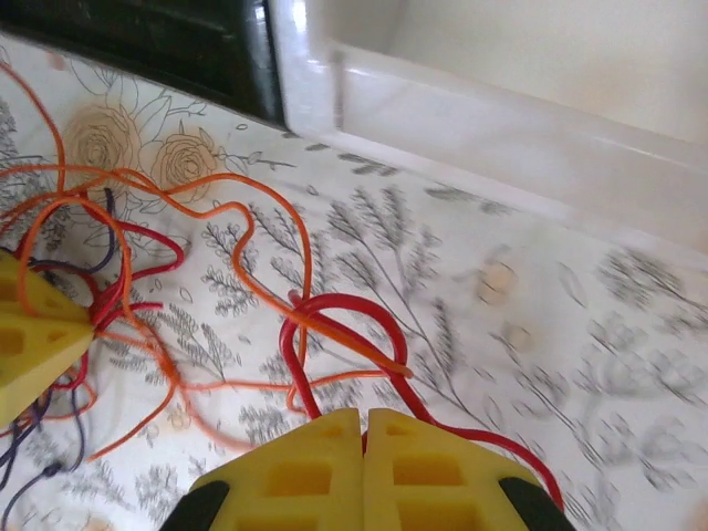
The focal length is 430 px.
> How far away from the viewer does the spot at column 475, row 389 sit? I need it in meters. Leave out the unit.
0.140
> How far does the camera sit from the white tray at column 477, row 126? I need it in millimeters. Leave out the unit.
97
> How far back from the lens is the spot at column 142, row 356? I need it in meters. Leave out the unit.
0.172
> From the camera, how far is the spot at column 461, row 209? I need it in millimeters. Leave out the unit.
138
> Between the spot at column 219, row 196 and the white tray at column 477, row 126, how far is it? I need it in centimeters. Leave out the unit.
10.1
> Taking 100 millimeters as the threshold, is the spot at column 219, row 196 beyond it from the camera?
yep
